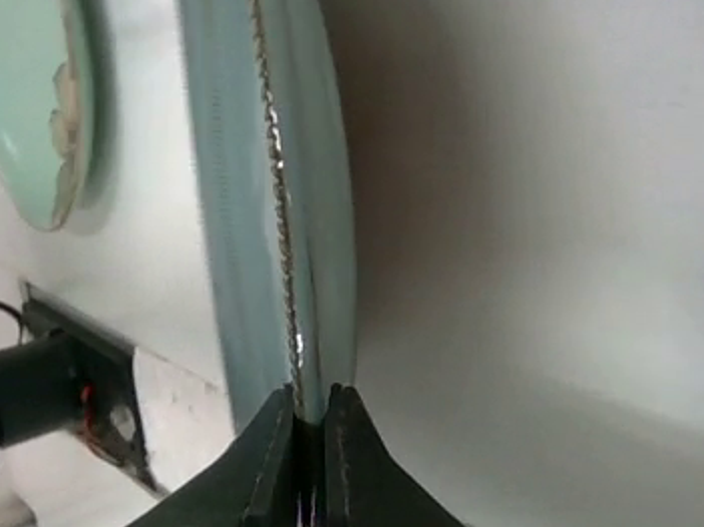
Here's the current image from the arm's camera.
[request] How much distance separates the camera from the spot at (327, 371) in mm? Number only.
[reply] 142
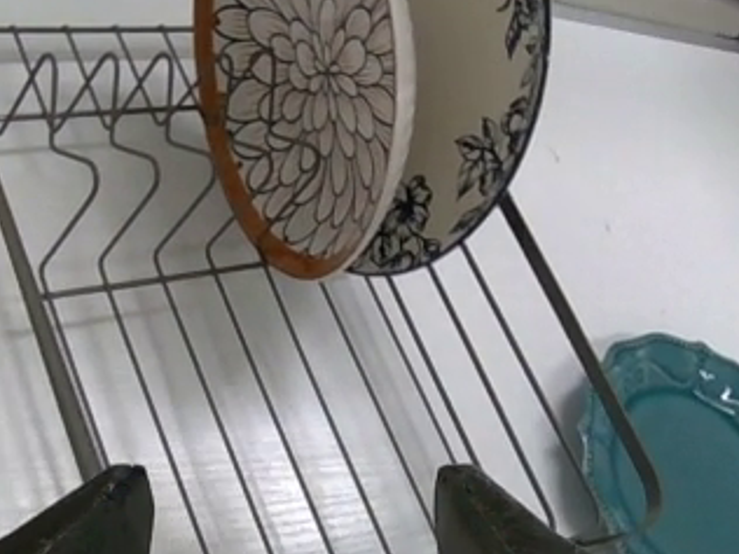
[request] How much distance separates the camera from the spot at (85, 501) in mm? Number only.
[reply] 118
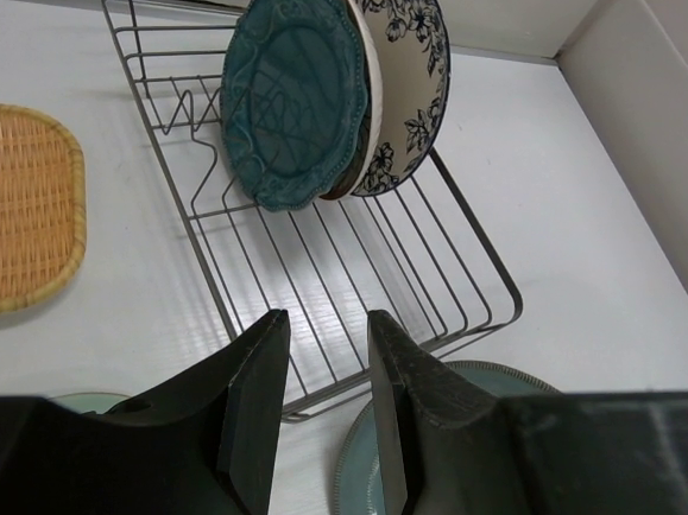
[request] How much distance separates the camera from the spot at (133, 119) in mm? Number only.
[reply] 478
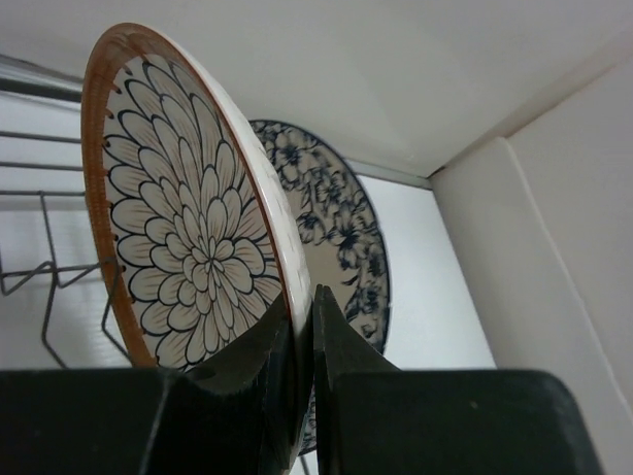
[request] How much distance separates the camera from the spot at (564, 71) in mm? Number only.
[reply] 618
